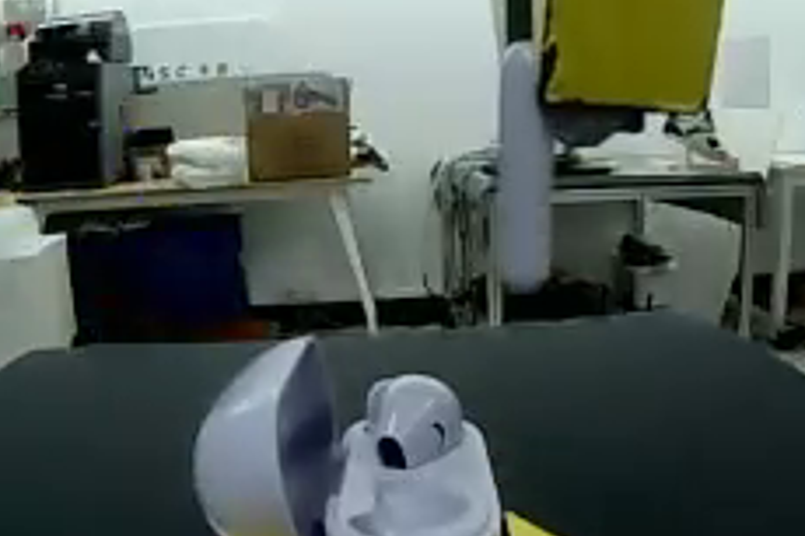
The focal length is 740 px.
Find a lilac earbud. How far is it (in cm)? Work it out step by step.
Location: (418, 422)
Endpoints: (369, 422), (463, 422)
Apparent size = 463 - 369 = 94 px
True size ≈ 1.5 cm
Depth = focal length × true size / apparent size = 740 × 1.5 / 94 = 11.8 cm
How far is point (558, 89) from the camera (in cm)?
8.0
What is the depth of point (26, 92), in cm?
243.6
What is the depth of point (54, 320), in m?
2.10
